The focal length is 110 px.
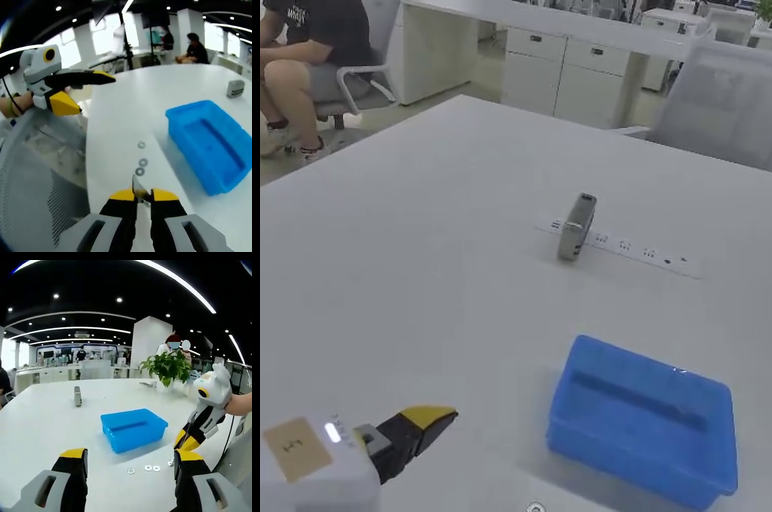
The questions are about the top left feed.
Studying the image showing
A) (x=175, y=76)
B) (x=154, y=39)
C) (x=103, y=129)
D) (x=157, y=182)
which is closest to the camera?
(x=157, y=182)

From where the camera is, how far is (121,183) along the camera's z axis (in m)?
0.165

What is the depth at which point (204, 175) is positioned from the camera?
0.114 metres

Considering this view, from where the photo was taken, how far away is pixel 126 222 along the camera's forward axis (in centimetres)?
4.8

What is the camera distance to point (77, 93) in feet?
9.382

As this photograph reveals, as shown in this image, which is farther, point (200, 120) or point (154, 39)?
point (154, 39)

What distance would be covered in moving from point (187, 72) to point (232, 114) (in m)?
0.393

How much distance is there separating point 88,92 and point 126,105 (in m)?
2.623

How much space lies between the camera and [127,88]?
434 mm

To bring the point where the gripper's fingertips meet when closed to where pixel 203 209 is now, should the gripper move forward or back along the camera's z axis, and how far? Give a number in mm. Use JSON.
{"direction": "back", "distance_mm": 23}

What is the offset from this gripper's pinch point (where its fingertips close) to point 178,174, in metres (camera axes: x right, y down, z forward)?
(0.059, 0.008, 0.033)

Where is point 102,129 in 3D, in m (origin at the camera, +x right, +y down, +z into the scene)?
(-0.059, 0.009, 0.276)

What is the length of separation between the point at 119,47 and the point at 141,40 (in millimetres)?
3490

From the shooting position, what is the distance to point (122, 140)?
234 millimetres

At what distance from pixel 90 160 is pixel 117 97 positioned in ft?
0.845

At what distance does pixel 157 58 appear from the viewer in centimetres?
180.9

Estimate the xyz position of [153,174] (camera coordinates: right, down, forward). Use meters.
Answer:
(0.043, 0.078, 0.164)

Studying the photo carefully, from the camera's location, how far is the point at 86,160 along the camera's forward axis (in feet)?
0.712

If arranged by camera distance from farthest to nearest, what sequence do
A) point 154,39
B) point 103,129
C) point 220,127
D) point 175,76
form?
point 154,39, point 175,76, point 103,129, point 220,127

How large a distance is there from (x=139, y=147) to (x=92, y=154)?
101mm

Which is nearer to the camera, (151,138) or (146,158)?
(146,158)

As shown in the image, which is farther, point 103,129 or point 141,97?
point 141,97

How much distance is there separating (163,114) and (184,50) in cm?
405.6

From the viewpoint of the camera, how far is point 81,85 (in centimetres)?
20.4

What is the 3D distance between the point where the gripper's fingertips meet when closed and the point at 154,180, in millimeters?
45

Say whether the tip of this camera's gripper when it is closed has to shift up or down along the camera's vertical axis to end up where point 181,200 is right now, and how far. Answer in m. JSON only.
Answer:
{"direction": "down", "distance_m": 0.038}

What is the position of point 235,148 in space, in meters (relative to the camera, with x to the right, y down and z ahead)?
(0.210, 0.040, 0.133)
